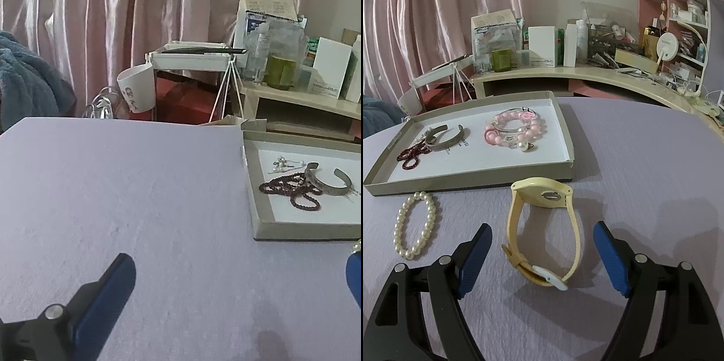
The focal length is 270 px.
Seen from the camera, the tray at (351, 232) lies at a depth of 0.222 meters.
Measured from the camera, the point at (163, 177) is 0.324 meters away.
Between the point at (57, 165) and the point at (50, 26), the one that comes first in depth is the point at (57, 165).
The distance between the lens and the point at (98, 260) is 0.224 meters.
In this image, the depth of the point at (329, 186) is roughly 0.292 meters.
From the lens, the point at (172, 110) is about 0.724 meters away.
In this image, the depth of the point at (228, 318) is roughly 0.178 meters.
